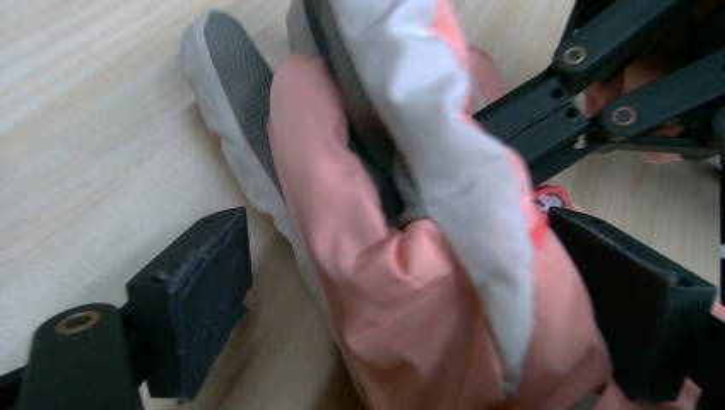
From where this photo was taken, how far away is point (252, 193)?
9 centimeters
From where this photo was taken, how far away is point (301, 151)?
9 centimeters
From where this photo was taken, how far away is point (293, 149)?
9 centimeters
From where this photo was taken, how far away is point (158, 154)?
12 centimeters
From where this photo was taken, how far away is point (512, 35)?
22 centimeters
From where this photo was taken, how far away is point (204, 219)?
9 centimeters
